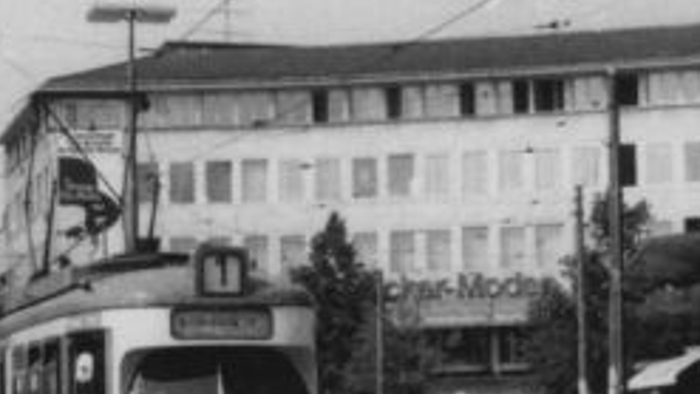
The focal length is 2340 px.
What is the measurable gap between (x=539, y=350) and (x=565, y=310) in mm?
1929

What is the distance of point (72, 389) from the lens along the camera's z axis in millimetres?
19166

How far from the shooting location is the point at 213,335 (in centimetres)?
1863

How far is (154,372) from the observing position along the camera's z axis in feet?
60.9

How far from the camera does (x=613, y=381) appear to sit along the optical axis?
36.5 meters

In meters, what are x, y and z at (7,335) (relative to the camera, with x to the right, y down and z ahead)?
(-3.33, 1.35, 22.59)

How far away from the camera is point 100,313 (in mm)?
18783

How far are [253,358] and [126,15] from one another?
22.5 meters

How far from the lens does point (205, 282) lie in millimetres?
18690

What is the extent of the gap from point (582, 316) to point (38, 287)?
133ft

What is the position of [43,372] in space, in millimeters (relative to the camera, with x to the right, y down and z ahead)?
(-2691, 1543, 20450)

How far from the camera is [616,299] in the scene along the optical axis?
37.4m

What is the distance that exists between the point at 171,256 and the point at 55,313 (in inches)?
49.5

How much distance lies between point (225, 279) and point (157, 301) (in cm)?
58

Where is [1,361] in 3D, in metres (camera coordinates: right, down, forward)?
(-3.44, 1.62, 22.93)

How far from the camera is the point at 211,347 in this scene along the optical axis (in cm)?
1865

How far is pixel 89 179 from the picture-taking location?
44.9 m
